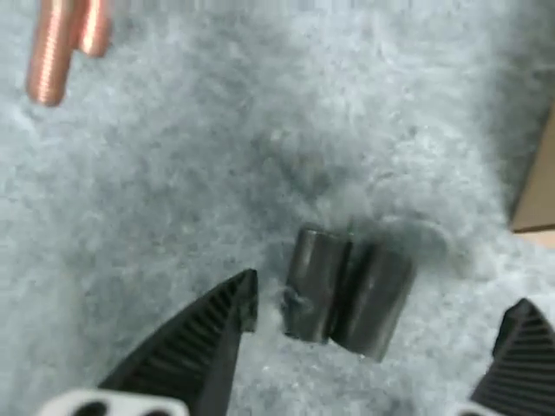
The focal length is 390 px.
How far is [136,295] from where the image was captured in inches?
5.15

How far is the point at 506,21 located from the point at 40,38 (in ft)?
0.496

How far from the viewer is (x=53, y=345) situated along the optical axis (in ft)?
0.424

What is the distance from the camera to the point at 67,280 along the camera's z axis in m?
0.132

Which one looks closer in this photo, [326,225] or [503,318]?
[503,318]

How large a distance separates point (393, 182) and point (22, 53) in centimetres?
14.4

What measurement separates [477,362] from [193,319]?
90 millimetres

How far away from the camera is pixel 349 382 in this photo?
125mm

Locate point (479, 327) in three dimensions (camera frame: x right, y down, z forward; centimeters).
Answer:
(6.2, 3.8, 12.6)

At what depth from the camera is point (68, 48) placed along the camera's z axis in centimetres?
10.1

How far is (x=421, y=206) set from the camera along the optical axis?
0.436 ft

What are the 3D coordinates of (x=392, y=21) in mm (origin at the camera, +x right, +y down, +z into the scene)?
(38, -69, 144)

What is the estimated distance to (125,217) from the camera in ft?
0.443

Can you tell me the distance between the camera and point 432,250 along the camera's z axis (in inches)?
5.14

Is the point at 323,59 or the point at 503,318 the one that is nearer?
the point at 503,318

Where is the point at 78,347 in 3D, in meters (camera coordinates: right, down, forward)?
(-0.069, 0.046, 0.129)

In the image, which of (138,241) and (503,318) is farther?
(138,241)

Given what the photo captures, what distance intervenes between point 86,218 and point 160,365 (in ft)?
0.241

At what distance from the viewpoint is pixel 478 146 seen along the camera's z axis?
136 mm

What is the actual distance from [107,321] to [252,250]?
53 millimetres

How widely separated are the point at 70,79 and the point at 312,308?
0.390 ft
